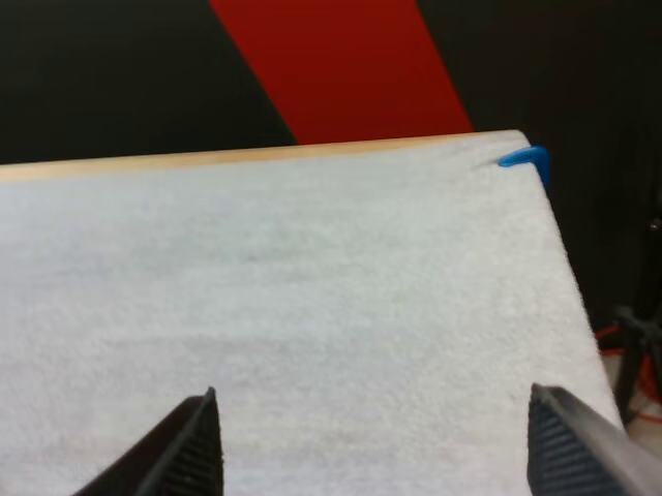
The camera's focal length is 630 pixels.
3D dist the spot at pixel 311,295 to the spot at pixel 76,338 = 21.0 cm
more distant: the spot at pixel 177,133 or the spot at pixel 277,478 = The spot at pixel 177,133
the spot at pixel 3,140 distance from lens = 116.4 cm
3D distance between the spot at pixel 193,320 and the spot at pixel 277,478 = 18.4 cm
